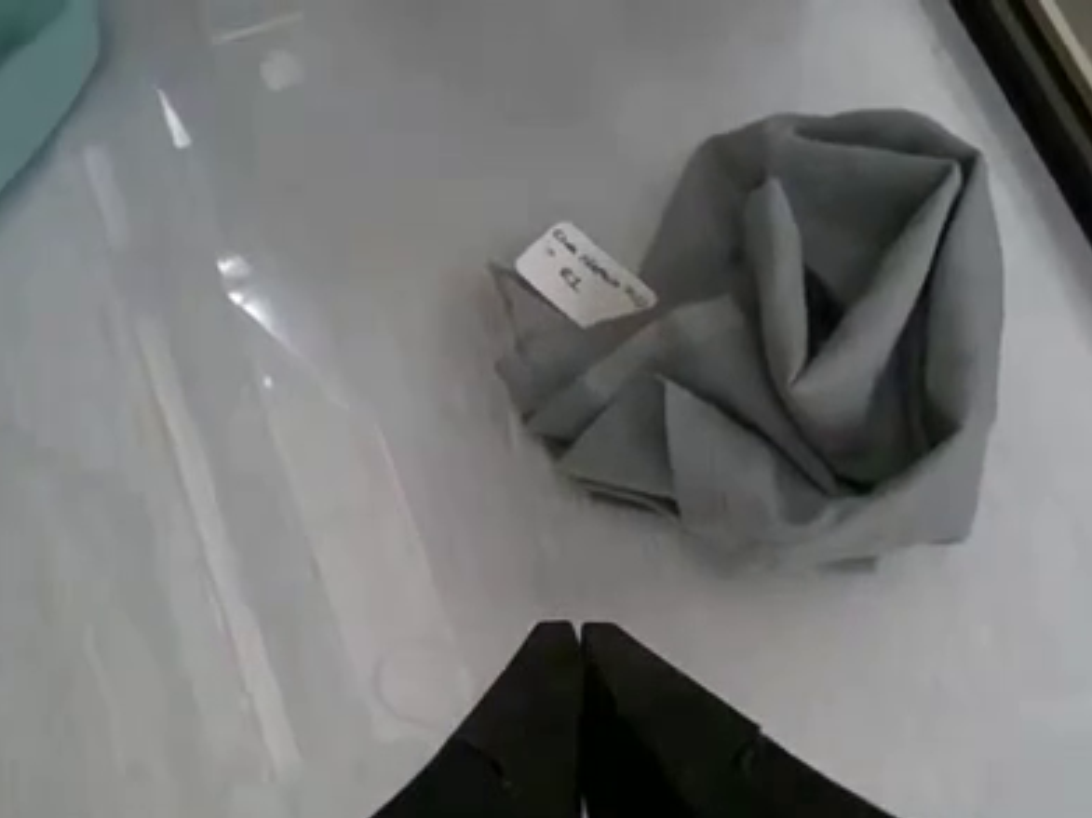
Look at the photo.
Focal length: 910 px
**Question:** I'm curious how wide the small white tag seen at x=590, y=288 is. (in cm)
**Answer:** 4.4 centimeters

**Question:** Of the grey cloth seen at x=772, y=409 and the small white tag seen at x=590, y=288, which is a longer way from the camera?
**Answer:** the small white tag

